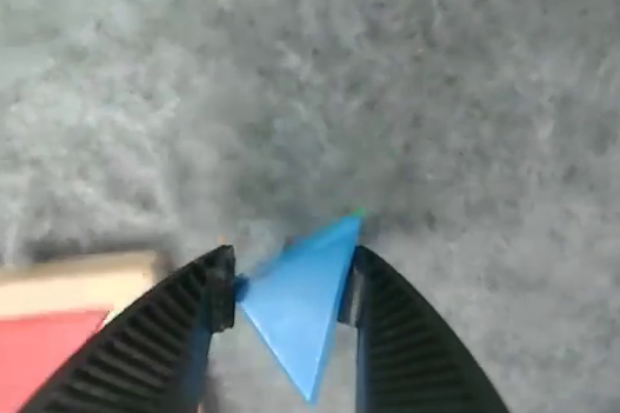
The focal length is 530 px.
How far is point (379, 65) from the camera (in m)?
0.111
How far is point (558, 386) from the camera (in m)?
0.140
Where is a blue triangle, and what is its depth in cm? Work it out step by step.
Pixel: (291, 297)
Opposite edges: (242, 287), (338, 310)
Span in pixels = √((338 − 242)² + (310 − 287)²) = 99 px
Actual span ≈ 2.2 cm
Depth = focal length × actual span / span in pixels = 530 × 2.2 / 99 = 11.8 cm
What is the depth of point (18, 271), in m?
0.130
